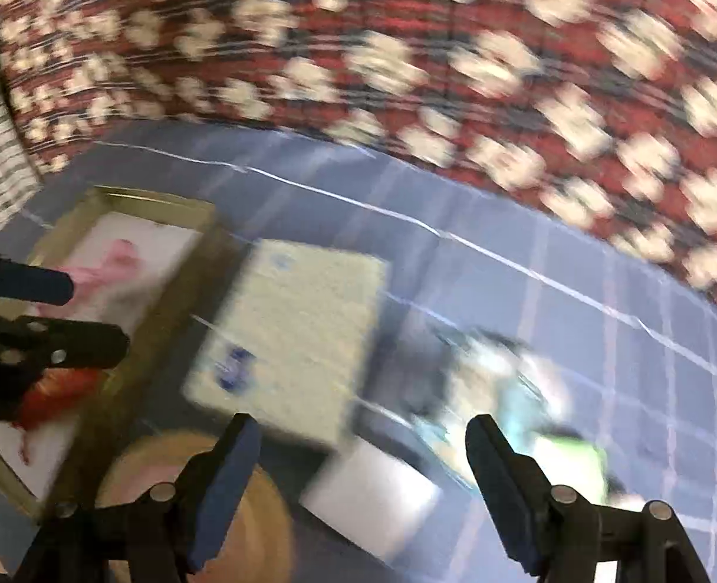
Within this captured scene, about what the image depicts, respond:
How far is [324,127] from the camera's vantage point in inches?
16.74

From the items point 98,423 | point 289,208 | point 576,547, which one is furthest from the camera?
point 289,208

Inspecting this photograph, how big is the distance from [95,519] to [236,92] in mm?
490

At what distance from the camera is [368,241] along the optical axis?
337 millimetres

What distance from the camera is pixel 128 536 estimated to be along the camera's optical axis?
51mm

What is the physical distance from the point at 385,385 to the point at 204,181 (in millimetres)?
316

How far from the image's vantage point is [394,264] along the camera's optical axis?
0.321 metres

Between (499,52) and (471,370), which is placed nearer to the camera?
(471,370)

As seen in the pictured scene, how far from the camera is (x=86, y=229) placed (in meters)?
0.327

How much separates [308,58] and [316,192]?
159 millimetres

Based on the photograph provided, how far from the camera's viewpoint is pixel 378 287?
9.37 inches

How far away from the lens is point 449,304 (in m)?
0.296

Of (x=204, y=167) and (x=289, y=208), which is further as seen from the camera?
(x=204, y=167)

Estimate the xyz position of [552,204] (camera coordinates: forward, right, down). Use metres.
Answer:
(0.379, 0.230, -0.108)

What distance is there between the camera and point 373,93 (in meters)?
0.359

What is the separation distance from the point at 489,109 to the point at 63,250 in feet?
1.564

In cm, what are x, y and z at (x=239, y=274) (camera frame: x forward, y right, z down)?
(30.8, -10.5, -1.6)

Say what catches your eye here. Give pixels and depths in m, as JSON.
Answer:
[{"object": "white block", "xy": [375, 497], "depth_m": 0.178}, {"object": "sponge", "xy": [298, 343], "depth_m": 0.206}]
